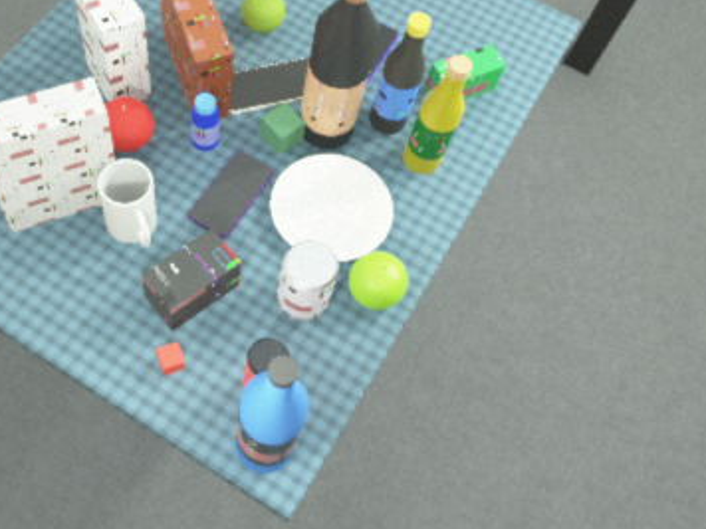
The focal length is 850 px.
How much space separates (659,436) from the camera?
2129 mm

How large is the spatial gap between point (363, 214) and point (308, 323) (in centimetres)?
19.7

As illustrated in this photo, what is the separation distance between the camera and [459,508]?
1975 millimetres

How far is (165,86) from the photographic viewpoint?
134.2 centimetres

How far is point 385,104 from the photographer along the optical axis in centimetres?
130.2

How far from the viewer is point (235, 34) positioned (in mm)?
1409

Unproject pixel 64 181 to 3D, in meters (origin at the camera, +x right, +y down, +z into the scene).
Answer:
(-0.397, -0.115, 1.137)

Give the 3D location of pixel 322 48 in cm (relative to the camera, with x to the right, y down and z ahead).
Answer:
(-4.2, -29.2, 114.1)

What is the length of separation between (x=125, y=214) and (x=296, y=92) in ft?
1.244

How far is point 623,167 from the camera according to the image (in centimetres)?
246.4

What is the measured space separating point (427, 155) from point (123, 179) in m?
0.452

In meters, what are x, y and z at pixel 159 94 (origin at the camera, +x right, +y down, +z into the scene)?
(-0.309, -0.274, 1.334)

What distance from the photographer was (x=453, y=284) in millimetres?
2220

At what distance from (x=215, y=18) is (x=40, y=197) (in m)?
0.361

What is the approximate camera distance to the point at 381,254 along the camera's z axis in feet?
3.912

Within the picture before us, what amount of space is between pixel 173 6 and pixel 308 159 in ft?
0.995

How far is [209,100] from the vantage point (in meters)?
1.224
